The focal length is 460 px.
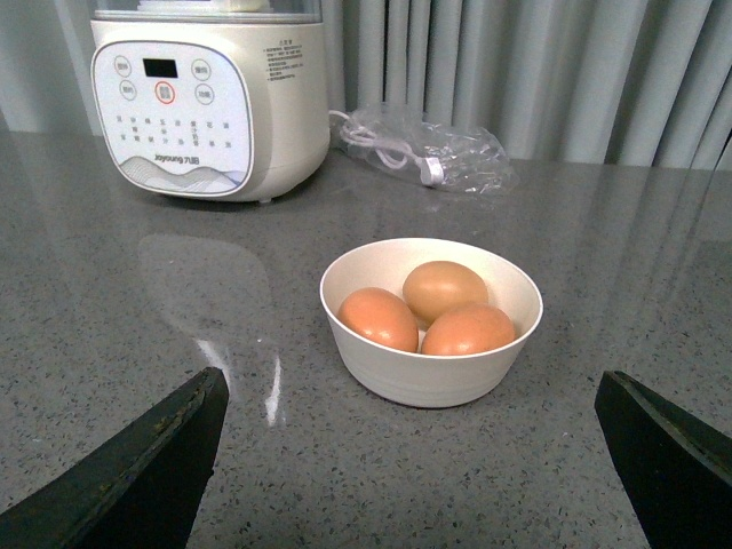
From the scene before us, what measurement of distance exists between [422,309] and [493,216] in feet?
0.758

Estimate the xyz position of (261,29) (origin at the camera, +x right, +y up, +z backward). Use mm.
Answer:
(-88, 209, -376)

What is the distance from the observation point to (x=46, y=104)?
71.8 cm

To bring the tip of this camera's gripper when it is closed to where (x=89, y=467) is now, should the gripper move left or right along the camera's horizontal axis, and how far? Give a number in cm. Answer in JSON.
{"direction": "left", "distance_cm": 4.9}

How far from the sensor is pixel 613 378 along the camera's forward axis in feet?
0.315

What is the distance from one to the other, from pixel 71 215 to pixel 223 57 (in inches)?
8.84

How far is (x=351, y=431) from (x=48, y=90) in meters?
0.783

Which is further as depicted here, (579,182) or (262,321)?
(579,182)

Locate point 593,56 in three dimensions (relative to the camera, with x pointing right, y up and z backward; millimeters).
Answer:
(293, 290, -584)

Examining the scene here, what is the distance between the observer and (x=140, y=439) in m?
0.074

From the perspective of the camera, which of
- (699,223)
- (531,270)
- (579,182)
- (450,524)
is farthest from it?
(579,182)

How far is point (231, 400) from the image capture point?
240 millimetres

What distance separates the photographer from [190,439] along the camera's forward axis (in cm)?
8.3

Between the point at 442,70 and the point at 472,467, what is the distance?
0.535m

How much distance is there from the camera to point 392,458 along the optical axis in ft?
0.692

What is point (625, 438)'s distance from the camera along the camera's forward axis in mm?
91

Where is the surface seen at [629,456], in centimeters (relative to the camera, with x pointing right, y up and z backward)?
(5.2, -3.5, -8.9)

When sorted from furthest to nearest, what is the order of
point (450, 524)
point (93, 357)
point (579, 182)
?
point (579, 182)
point (93, 357)
point (450, 524)

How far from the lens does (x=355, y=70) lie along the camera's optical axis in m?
0.627

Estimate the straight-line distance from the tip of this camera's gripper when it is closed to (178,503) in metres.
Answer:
0.049

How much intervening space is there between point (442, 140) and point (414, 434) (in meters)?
0.395

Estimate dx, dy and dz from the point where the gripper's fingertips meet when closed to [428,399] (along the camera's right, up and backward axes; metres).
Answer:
(0.023, -0.037, -0.127)

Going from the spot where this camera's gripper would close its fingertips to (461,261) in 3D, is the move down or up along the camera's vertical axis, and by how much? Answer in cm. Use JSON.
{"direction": "up", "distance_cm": 3.5}

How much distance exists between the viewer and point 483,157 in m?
0.519

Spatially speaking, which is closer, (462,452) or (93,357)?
(462,452)

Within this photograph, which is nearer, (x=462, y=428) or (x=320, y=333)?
(x=462, y=428)

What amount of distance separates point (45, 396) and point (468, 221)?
0.364 metres
